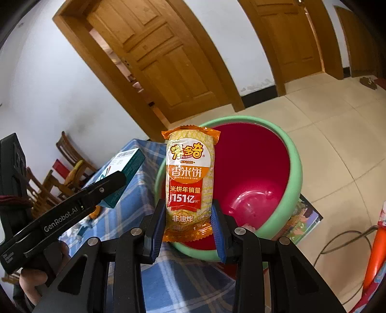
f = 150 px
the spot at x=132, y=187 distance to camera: 26.9 centimeters
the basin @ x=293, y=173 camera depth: 13.0 centimeters
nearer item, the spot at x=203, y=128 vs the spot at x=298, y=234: the spot at x=203, y=128
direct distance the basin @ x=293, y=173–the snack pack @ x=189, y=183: 11.1 centimeters
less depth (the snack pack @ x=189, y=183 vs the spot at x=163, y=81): the snack pack @ x=189, y=183
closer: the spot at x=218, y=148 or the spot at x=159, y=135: the spot at x=218, y=148
